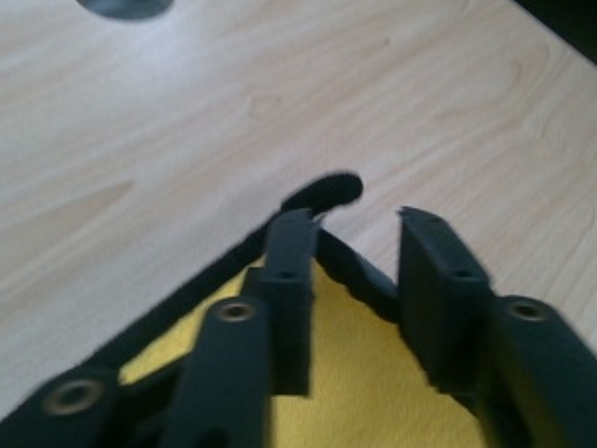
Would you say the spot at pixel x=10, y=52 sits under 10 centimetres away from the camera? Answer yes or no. no
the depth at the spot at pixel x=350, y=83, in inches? I'd estimate 9.0 inches.
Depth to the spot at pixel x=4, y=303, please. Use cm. Maybe 14.0 centimetres.
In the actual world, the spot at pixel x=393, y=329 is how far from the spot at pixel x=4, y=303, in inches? I get 5.3 inches.
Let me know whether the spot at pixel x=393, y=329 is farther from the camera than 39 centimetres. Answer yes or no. no
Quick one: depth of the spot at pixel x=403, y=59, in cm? That's 24.9 centimetres.
